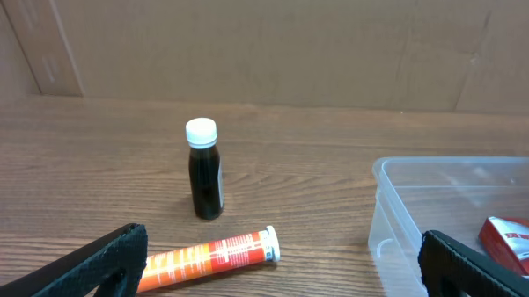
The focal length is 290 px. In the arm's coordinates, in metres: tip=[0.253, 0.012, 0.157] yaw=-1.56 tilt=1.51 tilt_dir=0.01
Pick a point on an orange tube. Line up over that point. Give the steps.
Orange tube: pixel (179, 265)
Going straight down, the gripper lands: below the image
Error right in the image ≈ -0.082 m
Error up in the image ≈ 0.094 m
Image right, in the arm's axes = (cos(yaw), sin(yaw)) = (cos(-1.56), sin(-1.56)) = (0.011, -1.000)
Image up, in the arm's axes = (-sin(yaw), cos(yaw)) = (1.000, 0.011)
Move = error right * image right + error up * image up = -0.082 * (0.011, -1.000) + 0.094 * (1.000, 0.011) = (0.093, 0.083) m
Goal = tip + move = (0.253, 0.012) + (0.093, 0.083) = (0.346, 0.095) m
Length of the move = sqrt(0.093^2 + 0.083^2) = 0.125 m
Already lined up (within 0.02 m)? 0.125 >= 0.02, so no
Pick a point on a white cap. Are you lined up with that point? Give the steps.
White cap: pixel (200, 126)
Going straight down, the gripper lands: below the image
Error right in the image ≈ -0.080 m
Error up in the image ≈ 0.189 m
Image right, in the arm's axes = (cos(yaw), sin(yaw)) = (cos(-1.56), sin(-1.56)) = (0.011, -1.000)
Image up, in the arm's axes = (-sin(yaw), cos(yaw)) = (1.000, 0.011)
Move = error right * image right + error up * image up = -0.080 * (0.011, -1.000) + 0.189 * (1.000, 0.011) = (0.188, 0.082) m
Goal = tip + move = (0.253, 0.012) + (0.188, 0.082) = (0.441, 0.094) m
Length of the move = sqrt(0.188^2 + 0.082^2) = 0.205 m
Lined up (within 0.02 m)? 0.205 >= 0.02, so no
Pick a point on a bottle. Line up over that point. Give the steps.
Bottle: pixel (204, 165)
Going straight down, the gripper lands: below the image
Error right in the image ≈ -0.075 m
Error up in the image ≈ 0.174 m
Image right, in the arm's axes = (cos(yaw), sin(yaw)) = (cos(-1.56), sin(-1.56)) = (0.011, -1.000)
Image up, in the arm's axes = (-sin(yaw), cos(yaw)) = (1.000, 0.011)
Move = error right * image right + error up * image up = -0.075 * (0.011, -1.000) + 0.174 * (1.000, 0.011) = (0.173, 0.077) m
Goal = tip + move = (0.253, 0.012) + (0.173, 0.077) = (0.426, 0.089) m
Length of the move = sqrt(0.173^2 + 0.077^2) = 0.189 m
Already lined up (within 0.02 m)? 0.189 >= 0.02, so no
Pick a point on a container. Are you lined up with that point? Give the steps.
Container: pixel (438, 194)
Going straight down, the gripper lands: below the image
Error right in the image ≈ 0.161 m
Error up in the image ≈ 0.154 m
Image right, in the arm's axes = (cos(yaw), sin(yaw)) = (cos(-1.56), sin(-1.56)) = (0.011, -1.000)
Image up, in the arm's axes = (-sin(yaw), cos(yaw)) = (1.000, 0.011)
Move = error right * image right + error up * image up = 0.161 * (0.011, -1.000) + 0.154 * (1.000, 0.011) = (0.156, -0.159) m
Goal = tip + move = (0.253, 0.012) + (0.156, -0.159) = (0.409, -0.147) m
Length of the move = sqrt(0.156^2 + (-0.159)^2) = 0.223 m
Lined up (within 0.02 m)? 0.223 >= 0.02, so no
